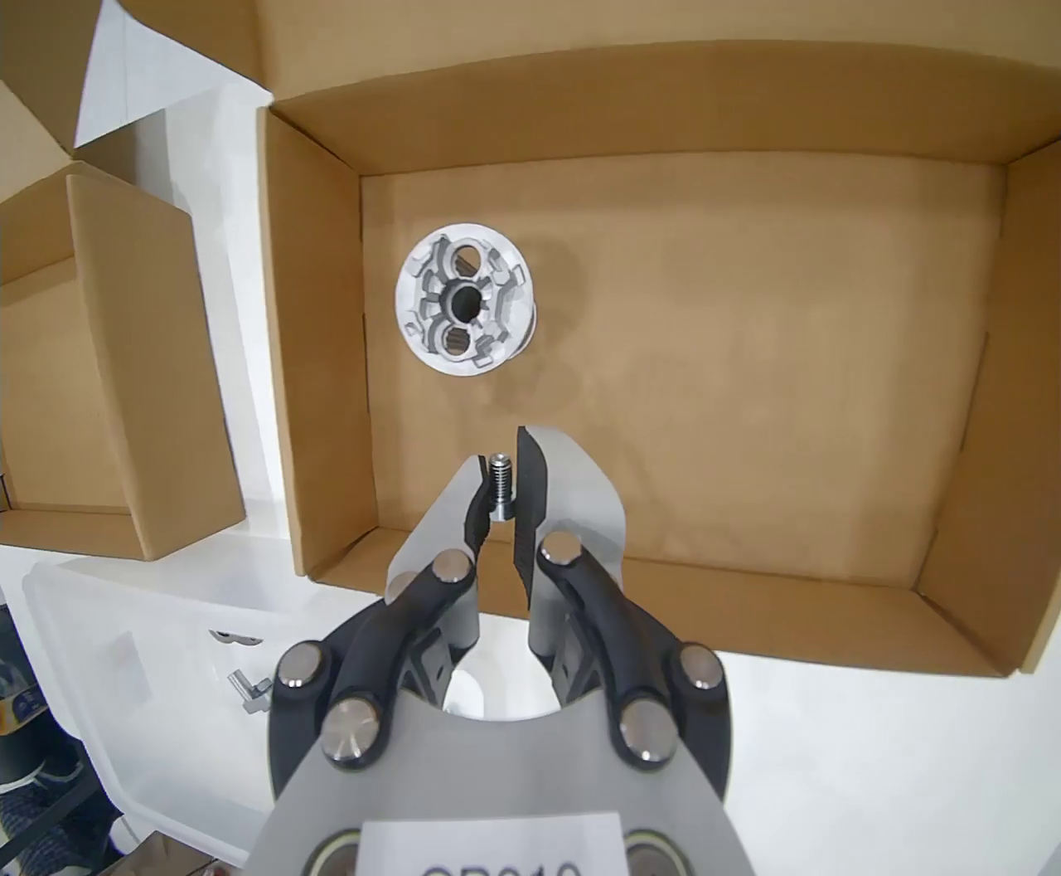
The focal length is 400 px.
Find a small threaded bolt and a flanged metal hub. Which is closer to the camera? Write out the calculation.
Small threaded bolt: at (501, 486), depth ≈ 11.6 cm
Flanged metal hub: at (466, 299), depth ≈ 16.6 cm
Compare the depths: 11.6 < 16.6
Closer: small threaded bolt
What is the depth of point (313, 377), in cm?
18.9
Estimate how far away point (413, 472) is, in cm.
24.7
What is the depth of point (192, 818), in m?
0.252
